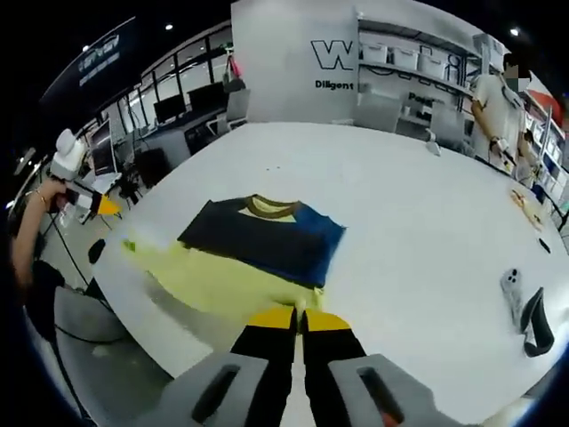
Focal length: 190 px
depth to the surface at (240, 81): 2.0 meters
distance from camera to the surface at (269, 135): 0.9 meters
the surface at (413, 100) camera range: 1.7 meters
camera range to the surface at (324, 108): 2.2 meters
the surface at (288, 68) z distance from camera: 1.9 meters
